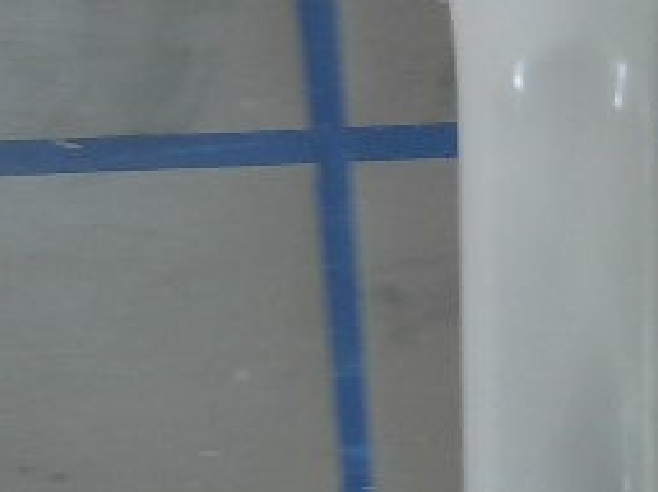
Seen from the camera, pixel column 261, row 31 lies at a depth of 29.9 centimetres.
Pixel column 36, row 460 and pixel column 442, row 449 sit about 12.5 centimetres from each other.
Seen from the camera, pixel column 381, row 253 lies at a depth of 32.7 centimetres.
The range from the camera to pixel column 54, row 14 is 30.2 centimetres.
For pixel column 442, row 449 versus pixel column 182, row 3, the deeper object is pixel column 442, row 449.
The camera sees pixel column 36, row 460 at a depth of 37.7 centimetres.
